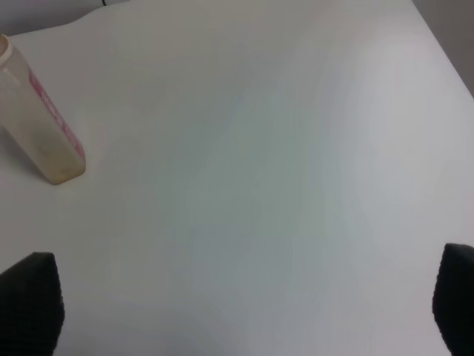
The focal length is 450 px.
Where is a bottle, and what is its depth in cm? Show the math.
Location: (30, 116)
Opposite edges: (5, 128), (49, 99)
Span in the image = sqrt((49 - 5)^2 + (128 - 99)^2) = 53 px
Real span ≈ 4.2 cm
Distance = focal length * real span / span in the image = 450 * 4.2 / 53 = 35.7 cm
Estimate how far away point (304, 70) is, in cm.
50.3
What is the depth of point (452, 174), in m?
0.398
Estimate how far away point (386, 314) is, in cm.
32.8
